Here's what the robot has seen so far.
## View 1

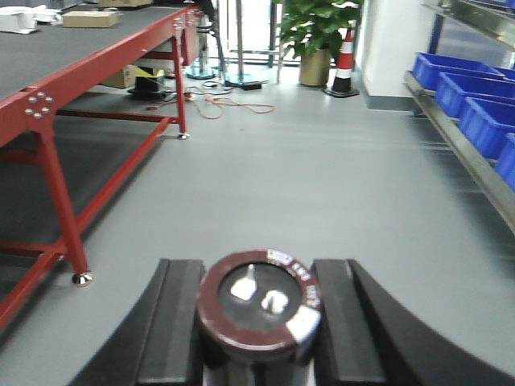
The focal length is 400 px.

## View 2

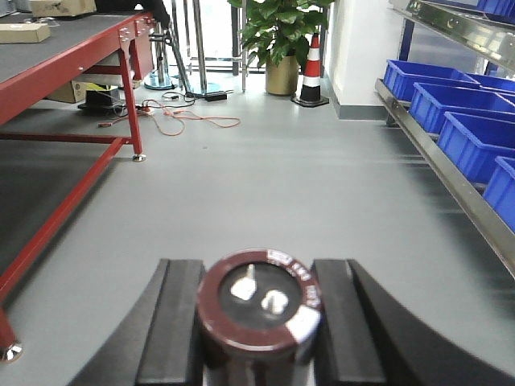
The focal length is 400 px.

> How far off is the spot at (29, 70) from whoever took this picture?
The spot at (29, 70) sits about 3.7 ft away.
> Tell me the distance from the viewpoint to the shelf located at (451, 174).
It's about 5.6 ft away.
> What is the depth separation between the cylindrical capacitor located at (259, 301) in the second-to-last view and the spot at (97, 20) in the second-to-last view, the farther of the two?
Roughly 4.9 ft.
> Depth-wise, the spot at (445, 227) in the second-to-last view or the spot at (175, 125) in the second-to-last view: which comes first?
Looks like the spot at (445, 227) in the second-to-last view.
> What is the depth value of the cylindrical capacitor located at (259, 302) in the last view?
Depth: 0.3 ft.
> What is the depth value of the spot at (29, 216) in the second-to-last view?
It's roughly 6.2 ft from the lens.
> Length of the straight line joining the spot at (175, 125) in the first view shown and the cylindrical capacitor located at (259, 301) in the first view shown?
That's roughly 8.8 ft.
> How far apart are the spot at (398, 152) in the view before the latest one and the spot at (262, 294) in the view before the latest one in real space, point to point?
roughly 8.8 ft
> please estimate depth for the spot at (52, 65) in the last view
4.0 ft or so.
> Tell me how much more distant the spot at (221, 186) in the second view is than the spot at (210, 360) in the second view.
Estimated 7.0 ft.
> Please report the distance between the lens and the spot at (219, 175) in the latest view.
About 7.7 ft from the camera.
